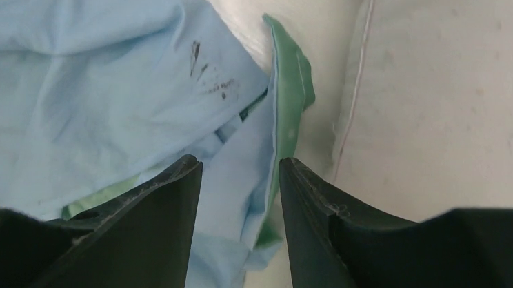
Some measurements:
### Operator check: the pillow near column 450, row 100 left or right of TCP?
right

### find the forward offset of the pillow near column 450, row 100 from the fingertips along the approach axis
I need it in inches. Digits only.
0.8

